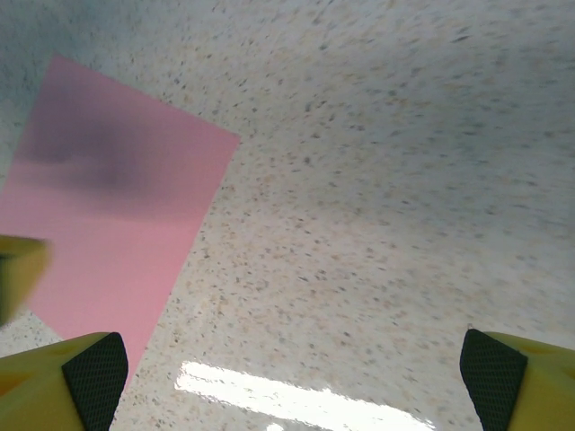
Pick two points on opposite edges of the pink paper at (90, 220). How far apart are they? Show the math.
Actual span ≈ 18.9 cm
Edges: (45, 322), (147, 97)
Apparent span = √((147 − 45)² + (322 − 97)²) = 247 px
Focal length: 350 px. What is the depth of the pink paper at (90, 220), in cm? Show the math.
Depth = focal length × actual span ÷ apparent span = 350 × 18.9 ÷ 247 = 26.8 cm
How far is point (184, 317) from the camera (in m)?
0.227
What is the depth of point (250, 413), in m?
0.208
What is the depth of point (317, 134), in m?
0.204
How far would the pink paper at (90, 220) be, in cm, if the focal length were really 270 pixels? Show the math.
Depth = focal length × actual span ÷ apparent span = 270 × 18.9 ÷ 247 = 20.7 cm
